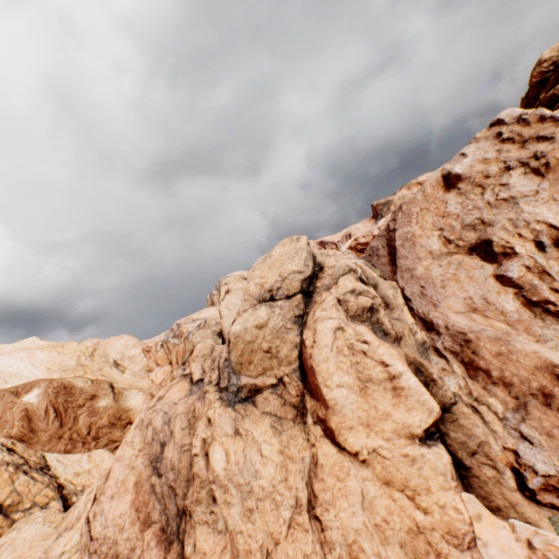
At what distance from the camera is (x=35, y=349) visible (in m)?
38.0

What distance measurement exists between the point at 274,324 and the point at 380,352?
3.01m

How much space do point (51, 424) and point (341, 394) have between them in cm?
3221

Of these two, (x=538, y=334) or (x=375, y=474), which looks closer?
(x=375, y=474)

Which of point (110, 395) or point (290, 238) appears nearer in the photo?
point (290, 238)

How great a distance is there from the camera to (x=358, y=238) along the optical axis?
6794cm

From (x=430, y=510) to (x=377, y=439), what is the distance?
1.07 m

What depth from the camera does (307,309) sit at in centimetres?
723

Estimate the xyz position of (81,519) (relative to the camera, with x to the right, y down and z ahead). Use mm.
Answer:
(-11801, 14301, 16672)

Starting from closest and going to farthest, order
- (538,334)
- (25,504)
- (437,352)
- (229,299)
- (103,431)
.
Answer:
1. (538,334)
2. (437,352)
3. (229,299)
4. (25,504)
5. (103,431)

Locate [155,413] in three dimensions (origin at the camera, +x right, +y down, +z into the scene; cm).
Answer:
(-350, 380, 791)

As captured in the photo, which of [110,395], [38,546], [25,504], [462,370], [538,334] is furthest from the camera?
[110,395]

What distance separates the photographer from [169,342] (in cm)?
6800

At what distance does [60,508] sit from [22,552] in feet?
13.4

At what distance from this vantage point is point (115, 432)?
97.7 feet

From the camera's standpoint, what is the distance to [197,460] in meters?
6.35

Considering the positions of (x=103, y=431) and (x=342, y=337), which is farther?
(x=103, y=431)

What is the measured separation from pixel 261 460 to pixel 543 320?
21.3 feet

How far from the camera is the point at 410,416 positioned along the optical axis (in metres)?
4.54

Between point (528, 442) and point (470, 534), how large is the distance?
7.71 ft

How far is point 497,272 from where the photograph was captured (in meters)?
6.32

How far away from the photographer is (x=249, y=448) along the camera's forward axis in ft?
20.0

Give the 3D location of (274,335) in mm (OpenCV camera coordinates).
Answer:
(-128, 1497, 7426)
